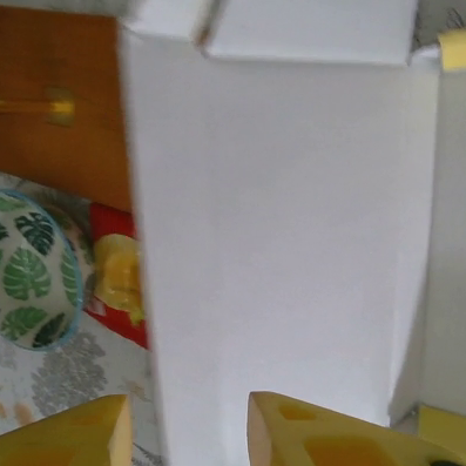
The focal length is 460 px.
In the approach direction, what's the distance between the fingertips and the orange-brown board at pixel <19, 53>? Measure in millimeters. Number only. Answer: 278
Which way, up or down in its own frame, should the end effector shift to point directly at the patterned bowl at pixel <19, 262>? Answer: down
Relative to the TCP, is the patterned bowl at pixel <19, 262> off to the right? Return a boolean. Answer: False
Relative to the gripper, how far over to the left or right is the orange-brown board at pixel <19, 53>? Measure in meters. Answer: 0.116 to the left
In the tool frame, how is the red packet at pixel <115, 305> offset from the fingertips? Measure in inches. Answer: 2.0 to the left, 4.5 down and 8.7 forward
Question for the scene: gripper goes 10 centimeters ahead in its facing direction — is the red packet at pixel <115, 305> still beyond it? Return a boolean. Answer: True
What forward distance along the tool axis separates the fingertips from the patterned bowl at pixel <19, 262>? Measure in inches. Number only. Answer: 10.6
